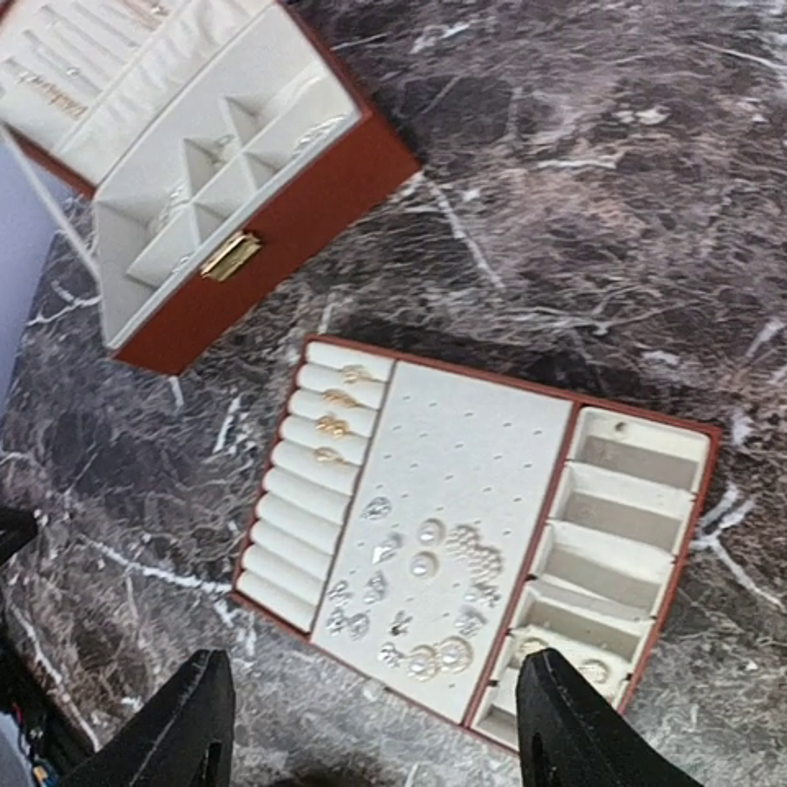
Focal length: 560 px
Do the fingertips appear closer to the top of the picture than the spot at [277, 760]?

yes

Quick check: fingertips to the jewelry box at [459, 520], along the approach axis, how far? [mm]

128 mm

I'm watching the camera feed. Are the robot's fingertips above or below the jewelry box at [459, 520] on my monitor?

below

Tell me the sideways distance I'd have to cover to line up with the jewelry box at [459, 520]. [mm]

right: 36 mm

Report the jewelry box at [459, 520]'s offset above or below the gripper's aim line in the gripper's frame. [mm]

down: 64 mm

